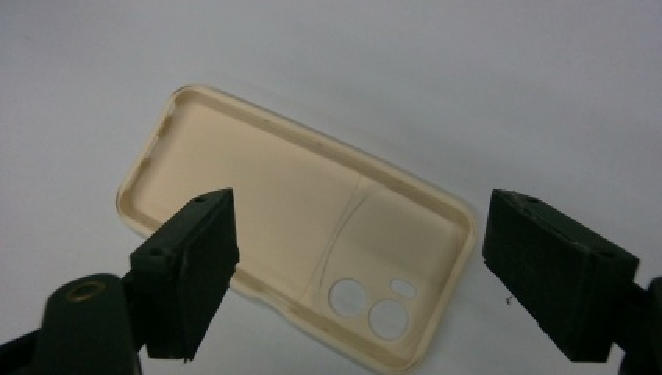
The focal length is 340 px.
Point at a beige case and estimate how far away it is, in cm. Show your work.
Pixel: (356, 236)
Endpoints: (145, 148), (446, 299)
Size in pixels = √((446 - 145)² + (299 - 148)²) = 337 px
True size ≈ 17.1 cm
Depth = focal length × true size / size in pixels = 340 × 17.1 / 337 = 17.3 cm
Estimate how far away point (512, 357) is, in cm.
14.7
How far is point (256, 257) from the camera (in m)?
0.17
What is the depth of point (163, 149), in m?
0.18
